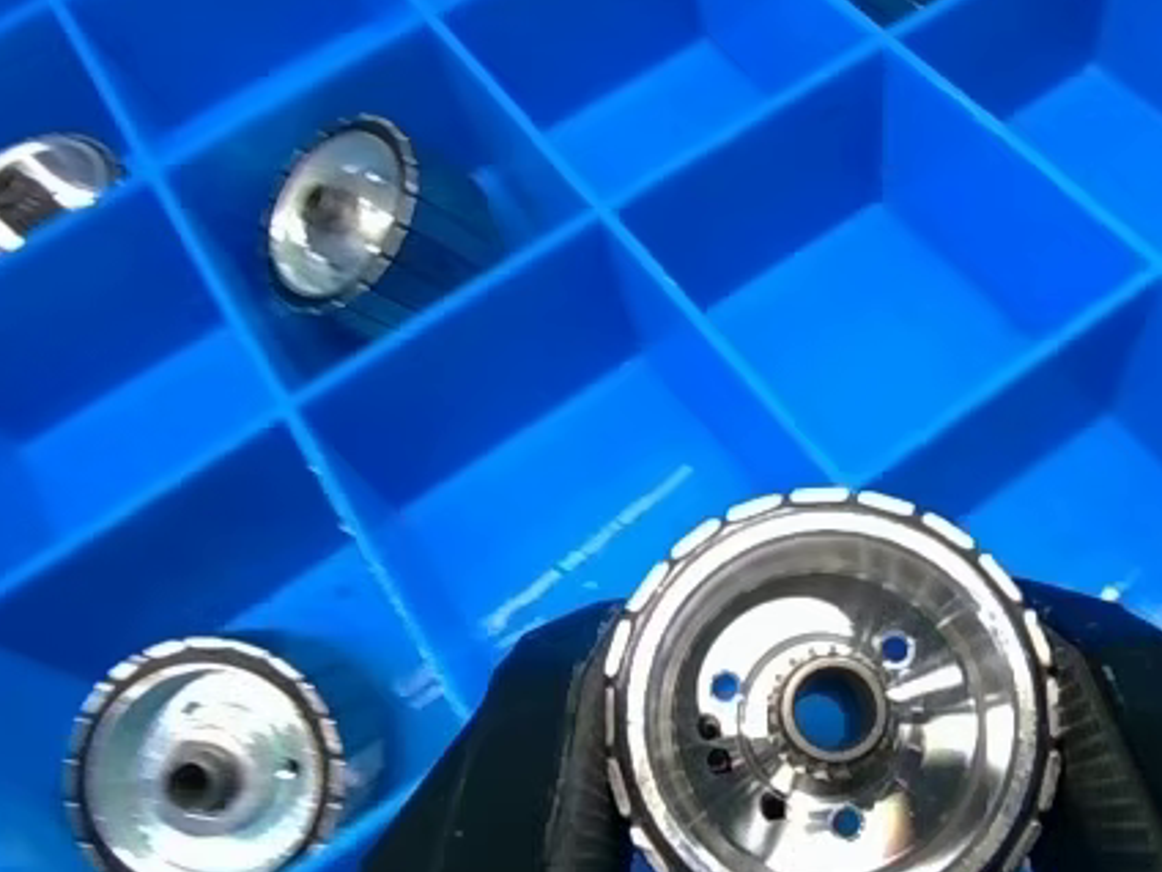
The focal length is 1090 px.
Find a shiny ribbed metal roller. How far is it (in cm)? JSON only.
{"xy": [837, 766], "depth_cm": 9.0}
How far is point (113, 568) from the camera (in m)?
0.140
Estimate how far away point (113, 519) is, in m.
0.136
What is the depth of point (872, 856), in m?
0.088
